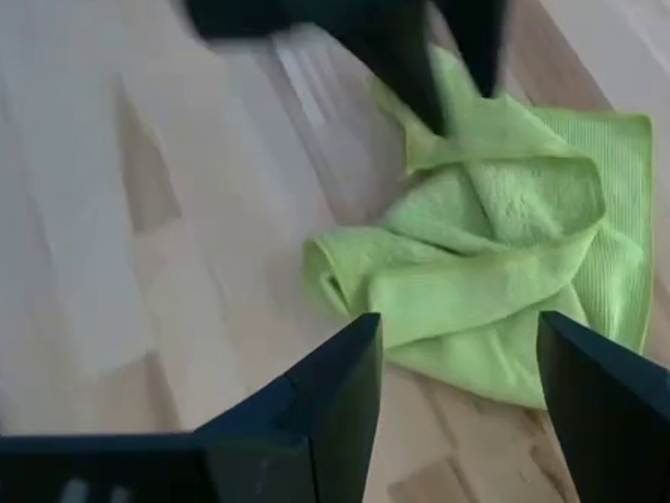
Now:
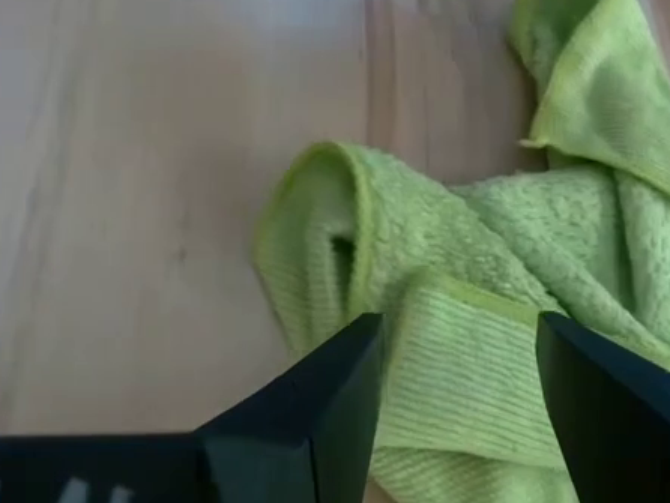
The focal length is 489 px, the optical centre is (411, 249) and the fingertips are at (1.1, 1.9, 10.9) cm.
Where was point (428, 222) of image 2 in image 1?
[366, 248]
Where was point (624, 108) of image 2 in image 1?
[453, 124]
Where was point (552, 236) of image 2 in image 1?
[435, 218]
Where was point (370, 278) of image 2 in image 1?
[348, 289]
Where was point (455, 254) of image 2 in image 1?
[384, 256]
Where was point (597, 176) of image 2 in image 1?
[452, 169]
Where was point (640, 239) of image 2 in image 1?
[483, 193]
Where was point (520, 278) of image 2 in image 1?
[420, 250]
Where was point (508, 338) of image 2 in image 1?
[424, 283]
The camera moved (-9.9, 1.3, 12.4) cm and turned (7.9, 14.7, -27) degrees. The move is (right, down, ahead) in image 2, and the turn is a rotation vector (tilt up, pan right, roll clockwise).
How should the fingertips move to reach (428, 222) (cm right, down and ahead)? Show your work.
Match in image 1: (366, 248)
Lens distortion: small
With the camera's turn undone = (366, 248) rotated by (-7.9, -14.7, 27) degrees = (227, 263)
Parallax in x = 227 - 428 = -201 px
Pixels from centre = 227 - 411 = -184 px
Depth = (focal length * move right - pixels from centre * move ahead) / parallax = (489 * (-9.9) - (-184) * 12.4) / (-201) = (-4841.1 - (-2281.6)) / (-201) = -2559.5 / (-201) = 12.7 cm
Right of the camera = (x - centre x) * depth / focal length = (428 - 411) * 12.7 / 489 = 0.4 cm
Down from the camera = (y - centre y) * depth / focal length = (222 - 249) * 12.7 / 489 = -0.7 cm
Offset = (right, down, depth) - fingertips = (0.4, -0.7, 12.7) - (1.1, 1.9, 10.9) = (-0.7, -2.6, 1.8) cm
Would closing now pinch that exact spot? no
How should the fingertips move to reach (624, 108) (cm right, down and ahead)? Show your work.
Match in image 1: (453, 124)
Lens distortion: small
With the camera's turn undone = (453, 124) rotated by (-7.9, -14.7, 27) degrees = (367, 195)
Parallax in x = 367 - 624 = -257 px
Pixels from centre = 367 - 411 = -44 px
Depth = (focal length * move right - pixels from centre * move ahead) / parallax = (489 * (-9.9) - (-44) * 12.4) / (-257) = (-4841.1 - (-545.6)) / (-257) = -4295.5 / (-257) = 16.7 cm
Right of the camera = (x - centre x) * depth / focal length = (624 - 411) * 16.7 / 489 = 7.3 cm
Down from the camera = (y - centre y) * depth / focal length = (108 - 249) * 16.7 / 489 = -4.8 cm
Offset = (right, down, depth) - fingertips = (7.3, -4.8, 16.7) - (1.1, 1.9, 10.9) = (6.2, -6.7, 5.8) cm
Would closing now pinch that exact spot? no
